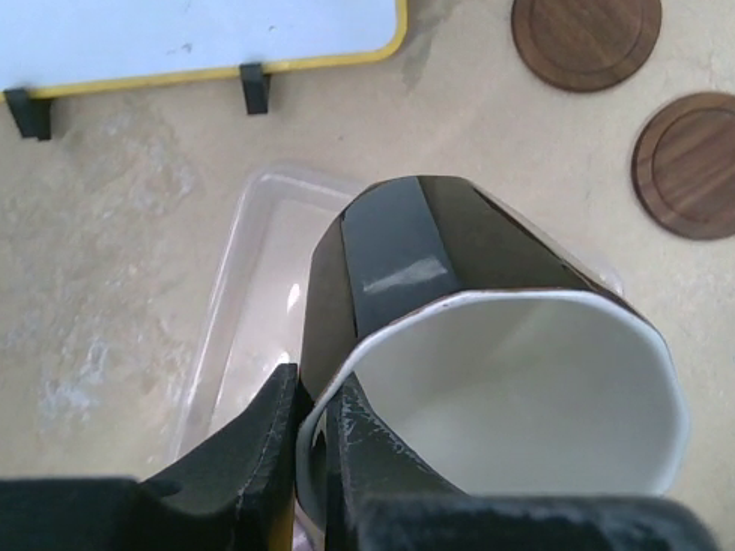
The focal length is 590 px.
### please estimate depth for the surface at x=439, y=186
(Unit: millimeters)
173 mm

### As seen in the photo, which lies farther from the camera: the black mug at pixel x=432, y=257 or the surface at x=504, y=38?
the surface at x=504, y=38

### Does the surface at x=316, y=467 appear closer to the camera than the surface at x=35, y=224 in this picture? True or false?
true

### Estimate how far the black mug at pixel x=432, y=257 lies from the surface at x=504, y=38 in the physical scene. (Unit: millimeters)
294 mm

### If you stretched a string from the surface at x=316, y=467 straight to the surface at x=439, y=186, how long would it be, in millimeters?
91 mm

